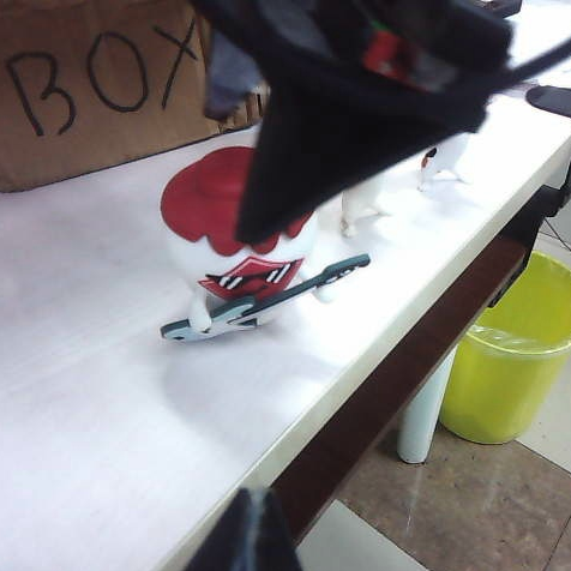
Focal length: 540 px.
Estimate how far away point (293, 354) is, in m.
0.237
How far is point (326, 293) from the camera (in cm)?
23.9
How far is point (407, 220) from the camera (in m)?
0.305
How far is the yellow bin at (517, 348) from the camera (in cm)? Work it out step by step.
True span ~ 34.2 cm
Edge pixels: (462, 437), (568, 266)
Span in the image = sqrt((568 - 462)**2 + (437 - 266)**2) = 201 px
Depth = focal length * true span / span in the image = 540 * 34.2 / 201 = 91.9 cm
